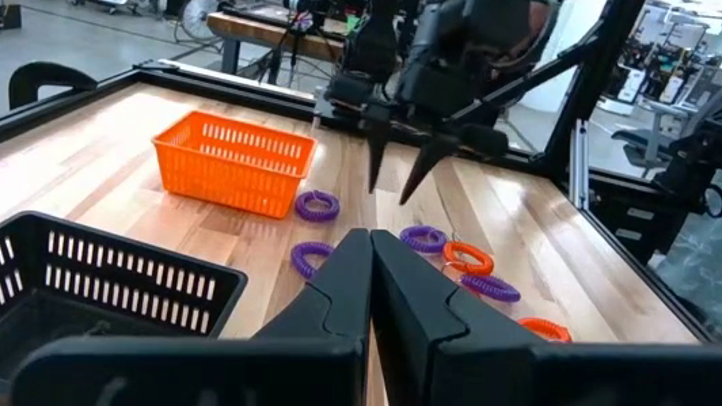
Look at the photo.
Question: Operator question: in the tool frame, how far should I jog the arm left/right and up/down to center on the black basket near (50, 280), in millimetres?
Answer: 202 left, 110 down

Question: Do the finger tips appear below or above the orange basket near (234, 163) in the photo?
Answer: Below

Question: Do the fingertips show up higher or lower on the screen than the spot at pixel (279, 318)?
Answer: Higher

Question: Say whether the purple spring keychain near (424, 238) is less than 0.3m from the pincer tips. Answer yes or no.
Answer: No

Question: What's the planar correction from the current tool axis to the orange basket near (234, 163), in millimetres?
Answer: 108 left, 75 down

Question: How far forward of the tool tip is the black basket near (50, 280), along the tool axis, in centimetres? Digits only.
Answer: 15.4

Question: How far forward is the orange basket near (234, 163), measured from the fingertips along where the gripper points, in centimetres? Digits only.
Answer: 30.0

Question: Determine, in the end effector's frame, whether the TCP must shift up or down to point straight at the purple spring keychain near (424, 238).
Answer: down

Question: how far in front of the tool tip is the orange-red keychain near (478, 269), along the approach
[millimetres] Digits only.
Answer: 264

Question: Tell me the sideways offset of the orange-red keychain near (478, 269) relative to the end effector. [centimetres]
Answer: 12.4 right

